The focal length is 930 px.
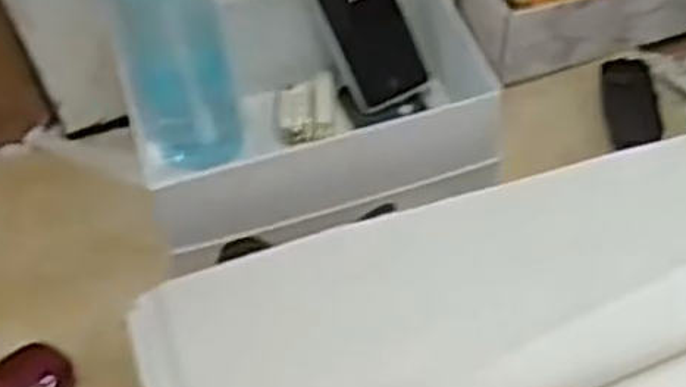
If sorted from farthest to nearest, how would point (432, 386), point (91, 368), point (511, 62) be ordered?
point (511, 62)
point (91, 368)
point (432, 386)

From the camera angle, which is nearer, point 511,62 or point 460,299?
point 460,299

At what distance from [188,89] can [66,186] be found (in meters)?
0.142

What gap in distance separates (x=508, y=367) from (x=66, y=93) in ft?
1.639

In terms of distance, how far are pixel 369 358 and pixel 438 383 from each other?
5.2cm

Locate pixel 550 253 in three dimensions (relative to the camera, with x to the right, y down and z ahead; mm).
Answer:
(152, 44, 667)

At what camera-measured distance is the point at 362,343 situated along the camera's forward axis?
2.121ft

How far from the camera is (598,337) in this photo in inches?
24.68

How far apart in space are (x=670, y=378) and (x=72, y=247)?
1.705ft

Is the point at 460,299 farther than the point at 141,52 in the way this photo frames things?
No

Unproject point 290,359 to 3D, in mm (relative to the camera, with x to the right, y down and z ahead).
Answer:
(-36, 118, 659)

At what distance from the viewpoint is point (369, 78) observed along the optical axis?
2.974 feet

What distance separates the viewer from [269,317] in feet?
2.271

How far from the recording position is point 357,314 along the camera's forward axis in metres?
0.665

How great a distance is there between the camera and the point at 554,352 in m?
0.624

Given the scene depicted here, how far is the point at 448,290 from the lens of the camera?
65.3 centimetres

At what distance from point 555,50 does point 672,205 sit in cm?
27.1

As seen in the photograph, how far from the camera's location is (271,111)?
93.2 cm

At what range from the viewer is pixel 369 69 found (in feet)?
2.962

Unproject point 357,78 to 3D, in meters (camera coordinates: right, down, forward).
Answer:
(0.016, -0.110, 0.908)

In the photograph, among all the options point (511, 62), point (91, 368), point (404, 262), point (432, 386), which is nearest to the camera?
point (432, 386)

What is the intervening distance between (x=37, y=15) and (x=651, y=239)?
533 mm
